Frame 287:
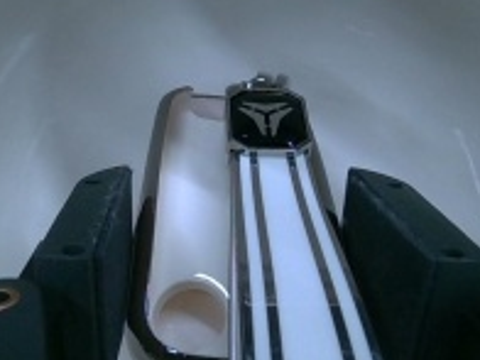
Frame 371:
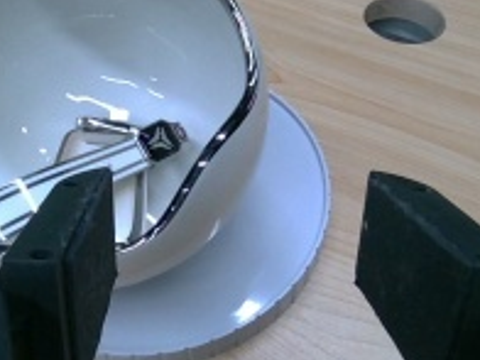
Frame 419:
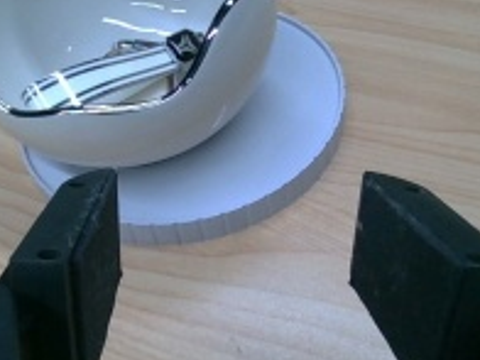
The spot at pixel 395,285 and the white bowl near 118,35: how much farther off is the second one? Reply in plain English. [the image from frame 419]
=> The distance from the camera to the white bowl near 118,35 minus the distance to the spot at pixel 395,285 comes out to 17 cm.
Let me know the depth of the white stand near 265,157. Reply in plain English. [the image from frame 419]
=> The depth of the white stand near 265,157 is 24 cm.
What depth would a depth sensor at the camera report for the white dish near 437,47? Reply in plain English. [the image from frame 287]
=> The camera is separated from the white dish near 437,47 by 12 cm.
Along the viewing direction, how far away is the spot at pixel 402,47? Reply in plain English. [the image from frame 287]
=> Along the camera's viewing axis, the spot at pixel 402,47 is 12 cm out.
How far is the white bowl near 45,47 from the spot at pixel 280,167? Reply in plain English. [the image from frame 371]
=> A straight line from the white bowl near 45,47 to the spot at pixel 280,167 would be 12 cm long.
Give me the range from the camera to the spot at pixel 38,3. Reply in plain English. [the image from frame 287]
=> The estimated depth of the spot at pixel 38,3 from the camera is 10 cm.
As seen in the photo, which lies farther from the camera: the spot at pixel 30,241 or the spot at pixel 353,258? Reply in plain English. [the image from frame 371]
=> Comparing the spot at pixel 30,241 with the spot at pixel 353,258, the object at greater depth is the spot at pixel 353,258.
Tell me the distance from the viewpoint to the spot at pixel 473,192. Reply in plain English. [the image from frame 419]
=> From the lens, the spot at pixel 473,192 is about 24 cm away.
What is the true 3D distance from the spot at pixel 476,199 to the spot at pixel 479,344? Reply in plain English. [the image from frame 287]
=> As the crow flies, the spot at pixel 476,199 to the spot at pixel 479,344 is 6 cm.
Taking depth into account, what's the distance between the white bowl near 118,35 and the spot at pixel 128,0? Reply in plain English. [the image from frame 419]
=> A string stretched from the white bowl near 118,35 to the spot at pixel 128,0 would measure 2 cm.
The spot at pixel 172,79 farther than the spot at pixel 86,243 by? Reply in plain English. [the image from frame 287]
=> The depth offset of the spot at pixel 172,79 relative to the spot at pixel 86,243 is 5 cm.
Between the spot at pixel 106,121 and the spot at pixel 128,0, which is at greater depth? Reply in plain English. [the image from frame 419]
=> For the spot at pixel 106,121 versus the spot at pixel 128,0, the deeper object is the spot at pixel 128,0.
